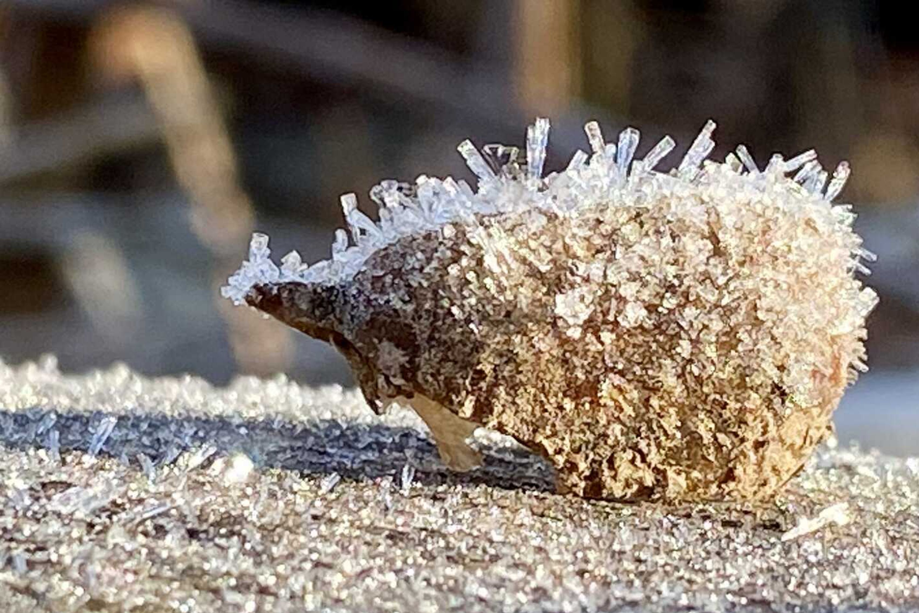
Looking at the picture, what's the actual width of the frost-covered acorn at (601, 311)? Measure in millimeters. It's about 14 mm across.
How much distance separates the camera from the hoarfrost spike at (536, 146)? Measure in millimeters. It's about 84 mm away.
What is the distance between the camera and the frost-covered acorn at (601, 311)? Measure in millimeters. I'd estimate 81 mm.
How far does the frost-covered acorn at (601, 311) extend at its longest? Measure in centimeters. Somewhere around 2.4 cm.
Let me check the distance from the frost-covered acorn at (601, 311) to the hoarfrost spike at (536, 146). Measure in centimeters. Roughly 0.7 cm.
